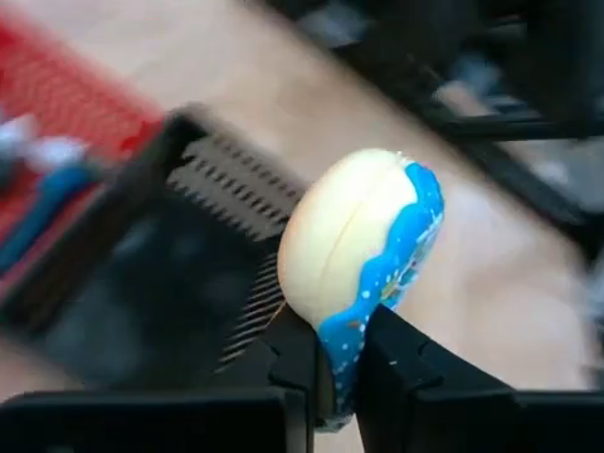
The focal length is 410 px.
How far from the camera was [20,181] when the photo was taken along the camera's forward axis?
213 millimetres

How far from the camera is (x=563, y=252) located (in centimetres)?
51.7

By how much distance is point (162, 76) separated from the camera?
32.1 centimetres

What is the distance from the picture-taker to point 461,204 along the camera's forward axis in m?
0.448

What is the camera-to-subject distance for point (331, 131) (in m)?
0.396

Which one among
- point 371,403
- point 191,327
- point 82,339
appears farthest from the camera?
point 191,327

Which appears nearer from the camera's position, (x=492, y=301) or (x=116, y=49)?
(x=116, y=49)

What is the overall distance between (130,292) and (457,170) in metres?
0.397

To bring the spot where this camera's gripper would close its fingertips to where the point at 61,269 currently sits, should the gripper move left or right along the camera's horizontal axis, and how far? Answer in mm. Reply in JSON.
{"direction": "left", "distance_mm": 115}

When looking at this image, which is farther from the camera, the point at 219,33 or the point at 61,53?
the point at 219,33

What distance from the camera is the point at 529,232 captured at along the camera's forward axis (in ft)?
1.626

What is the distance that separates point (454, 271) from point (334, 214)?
1.086 ft

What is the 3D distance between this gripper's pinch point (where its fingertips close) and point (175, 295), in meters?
0.145

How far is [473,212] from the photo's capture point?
45.4 centimetres

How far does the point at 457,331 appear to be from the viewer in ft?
1.116

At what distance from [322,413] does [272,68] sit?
37.6 centimetres

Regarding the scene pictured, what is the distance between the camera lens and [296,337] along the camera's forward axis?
75mm

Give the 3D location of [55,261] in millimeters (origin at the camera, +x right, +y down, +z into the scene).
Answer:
(-104, 15, 168)

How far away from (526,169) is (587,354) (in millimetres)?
238

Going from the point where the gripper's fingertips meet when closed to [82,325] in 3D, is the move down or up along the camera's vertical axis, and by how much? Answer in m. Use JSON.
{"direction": "down", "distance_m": 0.029}

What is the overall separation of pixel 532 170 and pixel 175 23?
1.545ft

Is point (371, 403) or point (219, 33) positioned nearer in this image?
point (371, 403)

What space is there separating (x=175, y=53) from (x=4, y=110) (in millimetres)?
151

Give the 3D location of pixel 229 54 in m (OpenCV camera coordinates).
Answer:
(-0.068, -0.160, 0.378)

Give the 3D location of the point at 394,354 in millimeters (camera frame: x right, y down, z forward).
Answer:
(16, 22, 69)

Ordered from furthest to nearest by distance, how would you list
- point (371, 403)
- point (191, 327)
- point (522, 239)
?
1. point (522, 239)
2. point (191, 327)
3. point (371, 403)

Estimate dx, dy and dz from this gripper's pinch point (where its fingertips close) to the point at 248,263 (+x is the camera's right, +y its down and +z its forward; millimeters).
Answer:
(-42, 4, 156)
